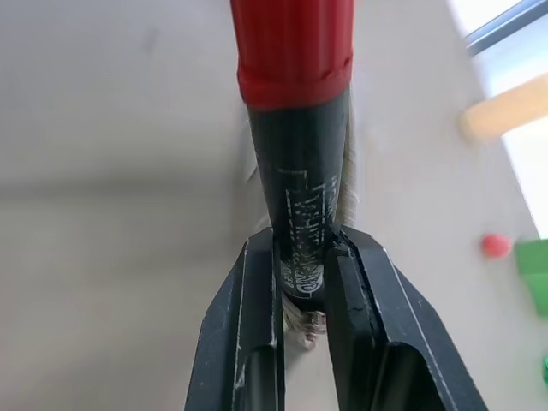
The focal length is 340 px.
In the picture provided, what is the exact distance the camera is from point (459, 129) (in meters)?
0.504

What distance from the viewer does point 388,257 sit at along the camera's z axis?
2.88 inches

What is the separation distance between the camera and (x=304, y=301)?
0.102 metres

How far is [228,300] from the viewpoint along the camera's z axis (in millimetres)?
66

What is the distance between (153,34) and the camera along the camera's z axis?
22.2 cm

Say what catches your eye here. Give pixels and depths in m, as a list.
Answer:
- red cap (295, 52): 0.050 m

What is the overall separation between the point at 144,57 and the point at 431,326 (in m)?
0.221

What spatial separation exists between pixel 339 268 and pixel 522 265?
55.6cm

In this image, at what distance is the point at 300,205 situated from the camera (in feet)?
0.226

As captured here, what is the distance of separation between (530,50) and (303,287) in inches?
34.32

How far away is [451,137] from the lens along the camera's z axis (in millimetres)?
480

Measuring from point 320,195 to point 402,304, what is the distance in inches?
1.00

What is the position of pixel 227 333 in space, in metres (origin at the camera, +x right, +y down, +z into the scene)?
(-0.008, 0.024, 0.061)

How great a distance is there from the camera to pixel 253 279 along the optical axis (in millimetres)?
70

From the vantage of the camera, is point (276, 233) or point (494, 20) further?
point (494, 20)

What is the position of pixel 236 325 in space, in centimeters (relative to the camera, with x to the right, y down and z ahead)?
(-0.6, 2.3, 6.2)

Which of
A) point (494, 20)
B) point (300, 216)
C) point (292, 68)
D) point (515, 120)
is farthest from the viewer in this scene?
point (494, 20)
